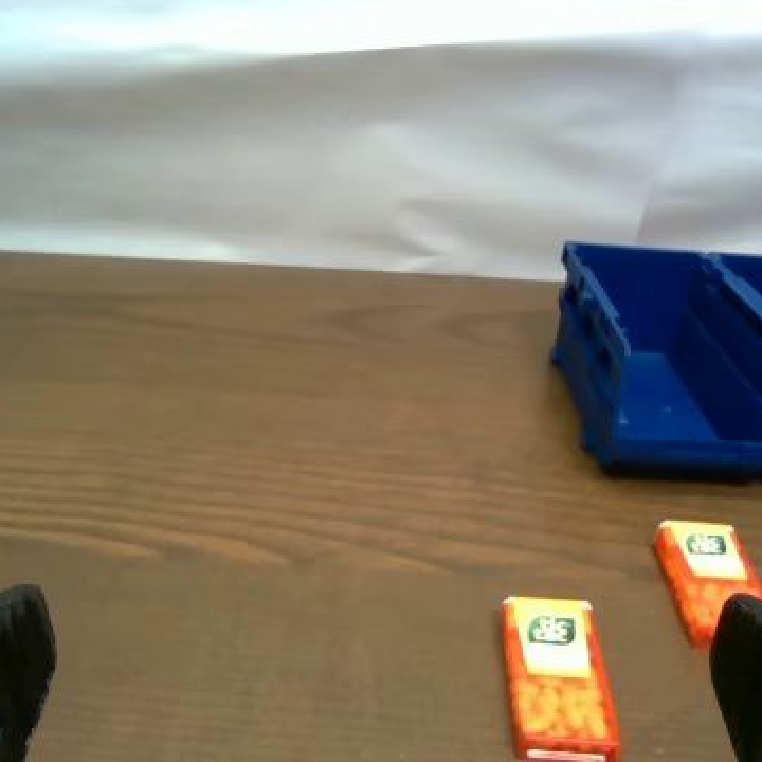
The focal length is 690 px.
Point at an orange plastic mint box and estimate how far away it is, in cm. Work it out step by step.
Location: (564, 710)
Opposite edges: (510, 684), (605, 674)
Size in pixels = sqrt((605 - 510)^2 + (684 - 674)^2) = 96 px
Actual size: about 3.8 cm
Distance from the camera = focal length * actual size / size in pixels = 690 * 3.8 / 96 = 27.3 cm
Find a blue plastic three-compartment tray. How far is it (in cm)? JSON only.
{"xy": [756, 367], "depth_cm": 38.8}
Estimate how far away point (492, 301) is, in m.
0.582
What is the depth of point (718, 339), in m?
0.430
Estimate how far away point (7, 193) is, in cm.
61.0
